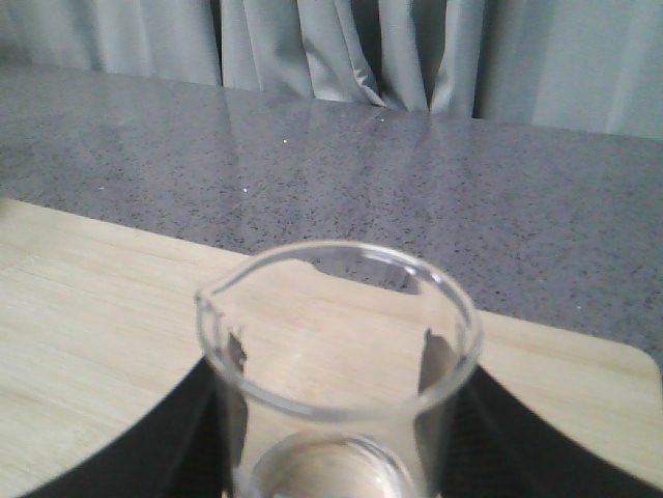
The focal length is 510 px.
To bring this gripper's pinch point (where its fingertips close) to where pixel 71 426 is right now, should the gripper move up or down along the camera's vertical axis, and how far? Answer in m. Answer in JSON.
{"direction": "down", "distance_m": 0.020}

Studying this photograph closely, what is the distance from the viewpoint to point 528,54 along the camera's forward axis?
45.6 cm

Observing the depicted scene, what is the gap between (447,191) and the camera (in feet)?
1.076

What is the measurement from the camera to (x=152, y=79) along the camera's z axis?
0.620m

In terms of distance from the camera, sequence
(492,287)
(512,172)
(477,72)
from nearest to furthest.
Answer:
(492,287) < (512,172) < (477,72)

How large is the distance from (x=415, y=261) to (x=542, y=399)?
115mm

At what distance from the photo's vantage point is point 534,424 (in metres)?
0.078

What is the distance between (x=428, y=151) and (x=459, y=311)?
236 millimetres

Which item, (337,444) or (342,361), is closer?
(337,444)

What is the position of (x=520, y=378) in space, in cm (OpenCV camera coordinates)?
(5.7, 4.3, 15.7)

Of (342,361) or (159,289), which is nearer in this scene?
(342,361)

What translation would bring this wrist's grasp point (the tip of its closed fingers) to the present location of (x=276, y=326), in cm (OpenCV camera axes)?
(-1.5, -1.1, 0.5)

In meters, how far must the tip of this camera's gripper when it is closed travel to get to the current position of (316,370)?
0.019

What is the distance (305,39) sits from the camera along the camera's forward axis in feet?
1.726

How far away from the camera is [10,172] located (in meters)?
0.356

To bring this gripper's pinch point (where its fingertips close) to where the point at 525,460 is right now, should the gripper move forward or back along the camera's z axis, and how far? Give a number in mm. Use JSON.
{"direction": "back", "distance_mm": 49}

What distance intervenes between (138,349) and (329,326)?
69 millimetres

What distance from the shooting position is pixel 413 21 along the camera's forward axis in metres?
0.453

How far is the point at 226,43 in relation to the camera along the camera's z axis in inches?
22.28

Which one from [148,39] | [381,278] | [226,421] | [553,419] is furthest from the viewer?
[148,39]

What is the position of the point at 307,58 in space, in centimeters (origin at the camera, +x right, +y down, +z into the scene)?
(-3.0, -19.0, 54.0)

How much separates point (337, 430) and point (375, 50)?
45.8 cm

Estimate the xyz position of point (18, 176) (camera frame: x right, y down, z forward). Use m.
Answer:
(-0.216, -0.041, 0.348)

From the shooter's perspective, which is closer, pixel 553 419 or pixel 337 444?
pixel 337 444

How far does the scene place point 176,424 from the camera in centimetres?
7.9

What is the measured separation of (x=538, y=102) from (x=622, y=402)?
37.9cm

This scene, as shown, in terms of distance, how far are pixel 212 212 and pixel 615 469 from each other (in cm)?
26.3
